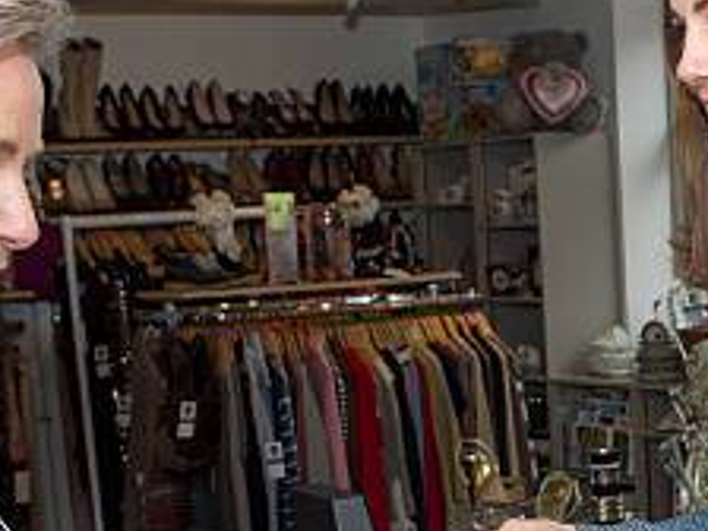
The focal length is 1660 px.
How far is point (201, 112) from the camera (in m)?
8.129
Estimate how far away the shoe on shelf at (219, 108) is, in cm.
819.9
